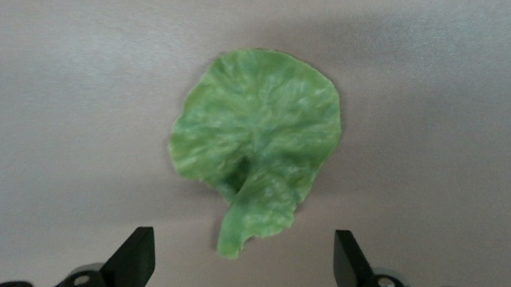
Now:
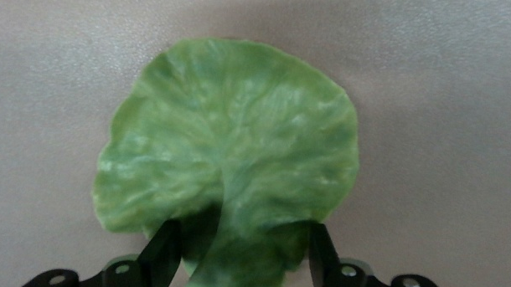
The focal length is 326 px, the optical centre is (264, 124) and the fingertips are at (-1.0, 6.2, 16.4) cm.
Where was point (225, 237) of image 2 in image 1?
[254, 175]
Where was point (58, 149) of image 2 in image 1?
[146, 119]
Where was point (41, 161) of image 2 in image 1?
[135, 126]
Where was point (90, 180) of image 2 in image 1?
[166, 139]
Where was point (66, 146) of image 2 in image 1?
[152, 117]
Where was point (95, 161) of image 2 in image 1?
[170, 127]
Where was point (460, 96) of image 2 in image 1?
[407, 87]
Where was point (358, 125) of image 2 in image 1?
[340, 104]
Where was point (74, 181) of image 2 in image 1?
[156, 139]
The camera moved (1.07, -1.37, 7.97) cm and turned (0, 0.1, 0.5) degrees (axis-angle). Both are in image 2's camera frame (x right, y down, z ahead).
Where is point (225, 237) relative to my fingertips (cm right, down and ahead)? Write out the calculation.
Same point in image 1: (254, 175)
Lens distortion: small
With the camera's turn undone = (254, 175) rotated by (0, -0.1, -0.5) degrees = (254, 175)
Parallax in y = 175 - 237 = -62 px
Pixels from centre = 175 - 124 = 51 px
Depth = (focal length × move down - pixels from centre × move ahead) / parallax = (326 × (-1.37) - 51 × 7.97) / (-62) = (-446.62 - 406.47) / (-62) = -853.09 / (-62) = 13.8 cm
Right of the camera = (x - centre x) × depth / focal length = (225 - 264) × 13.8 / 326 = -1.7 cm
Down from the camera = (y - centre y) × depth / focal length = (237 - 124) × 13.8 / 326 = 4.8 cm
From the fingertips = (right, down, depth) - fingertips = (-1.7, 4.8, 13.8) - (-1.0, 6.2, 16.4) = (-0.7, -1.4, -2.6) cm
Between the fingers? maybe
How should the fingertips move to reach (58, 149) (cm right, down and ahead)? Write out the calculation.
Same point in image 1: (146, 119)
Lens distortion: small
With the camera's turn undone = (146, 119) rotated by (0, -0.1, -0.5) degrees = (145, 120)
Parallax in x = 145 - 58 = 87 px
Pixels from centre = 145 - 264 = -119 px
Depth = (focal length × move right - pixels from centre × move ahead) / parallax = (326 × 1.07 - (-119) × 7.97) / 87 = (348.82 - (-948.43)) / 87 = 1297.25 / 87 = 14.9 cm
Right of the camera ≈ -9.6 cm
Down from the camera ≈ 1.2 cm
From the fingertips = (right, down, depth) - fingertips = (-9.6, 1.2, 14.9) - (-1.0, 6.2, 16.4) = (-8.6, -5.0, -1.5) cm
Between the fingers? no
